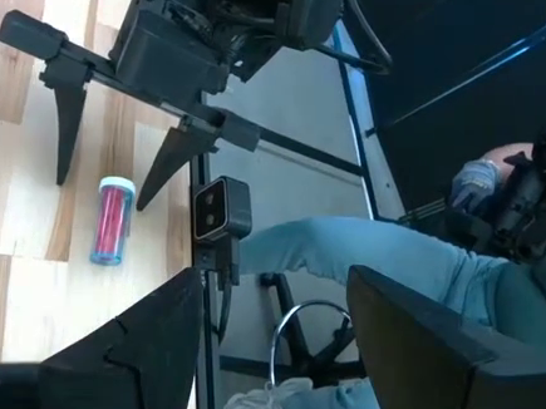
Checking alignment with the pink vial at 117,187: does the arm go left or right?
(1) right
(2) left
(2) left
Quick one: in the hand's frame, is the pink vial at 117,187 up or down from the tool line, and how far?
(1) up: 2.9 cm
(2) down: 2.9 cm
(2) down: 2.9 cm
